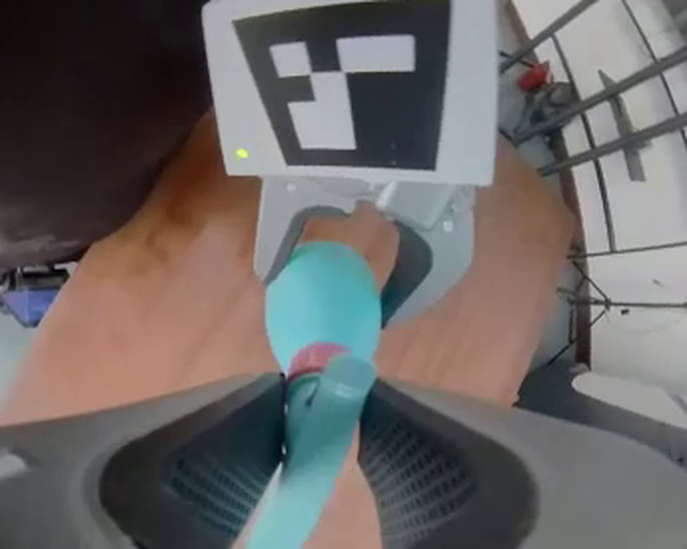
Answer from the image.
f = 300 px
(1) Range to pixel (80,342)? (in cm) No need to be exact. Write numbers in words.
Solution: twenty-seven centimetres
(2) How far back from the lens is pixel (264,56)? (in cm) No need to be exact. Write numbers in words.
Solution: six centimetres
(3) Report the point-to-point distance between pixel (292,460) and pixel (416,62). (in cm) No need to be exact. Write numbers in words.
Solution: thirteen centimetres
(4) For pixel (516,282) and pixel (456,2), which is farther from the camera?
Solution: pixel (516,282)
(5) Depth to pixel (386,58), please. (in cm) No need to be exact. Write numbers in words.
Solution: six centimetres
(6) Find the depth of pixel (292,460). (in cm) No need to be exact. Write numbers in words.
Solution: eleven centimetres
(7) Depth reading at pixel (416,62)? (in cm) No need to be exact. Write numbers in words.
Solution: six centimetres
(8) Checking: how far is pixel (264,56) from pixel (516,282)? (in cm) No need to be exact. Write numbers in words.
Solution: forty-nine centimetres
